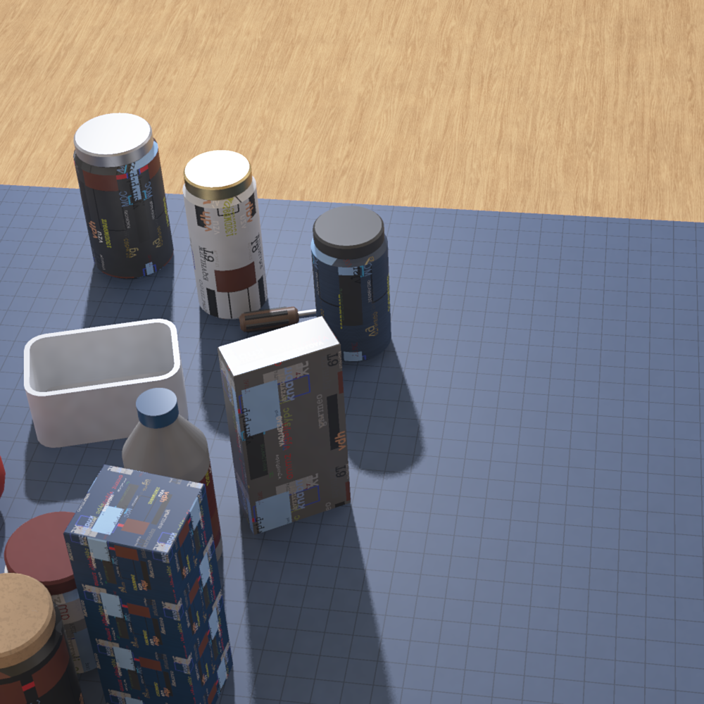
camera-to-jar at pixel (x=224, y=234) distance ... 136cm
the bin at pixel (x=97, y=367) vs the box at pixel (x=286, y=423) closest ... the box
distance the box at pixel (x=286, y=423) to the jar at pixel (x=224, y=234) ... 26cm
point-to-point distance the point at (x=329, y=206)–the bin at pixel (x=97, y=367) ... 33cm
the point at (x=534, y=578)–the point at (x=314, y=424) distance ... 21cm
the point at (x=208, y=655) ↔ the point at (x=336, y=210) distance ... 44cm
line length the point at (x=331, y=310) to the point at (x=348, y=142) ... 162cm
